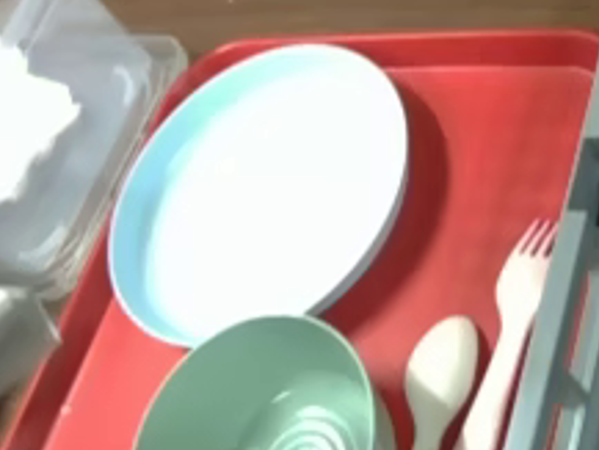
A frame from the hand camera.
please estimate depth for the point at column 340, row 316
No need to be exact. 17 inches
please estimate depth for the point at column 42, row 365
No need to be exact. 20 inches
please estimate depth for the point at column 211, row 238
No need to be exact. 20 inches
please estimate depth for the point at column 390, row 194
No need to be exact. 18 inches
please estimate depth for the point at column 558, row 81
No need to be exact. 17 inches
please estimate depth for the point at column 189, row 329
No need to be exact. 19 inches
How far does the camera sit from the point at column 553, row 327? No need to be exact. 11 inches
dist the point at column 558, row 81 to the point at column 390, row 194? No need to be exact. 4 inches
